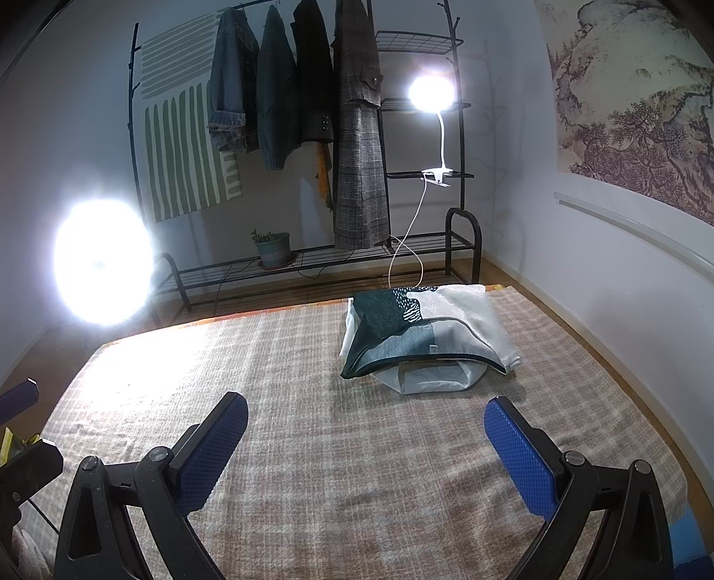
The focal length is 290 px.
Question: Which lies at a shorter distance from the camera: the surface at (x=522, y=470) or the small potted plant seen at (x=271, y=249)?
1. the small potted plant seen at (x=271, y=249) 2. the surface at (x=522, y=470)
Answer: 2. the surface at (x=522, y=470)

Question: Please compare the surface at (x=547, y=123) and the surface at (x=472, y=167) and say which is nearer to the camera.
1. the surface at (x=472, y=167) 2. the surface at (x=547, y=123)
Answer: 2. the surface at (x=547, y=123)

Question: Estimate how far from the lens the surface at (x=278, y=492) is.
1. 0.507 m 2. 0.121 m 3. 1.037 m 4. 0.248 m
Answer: 4. 0.248 m

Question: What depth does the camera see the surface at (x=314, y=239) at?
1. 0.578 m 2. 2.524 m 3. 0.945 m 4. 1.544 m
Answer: 4. 1.544 m

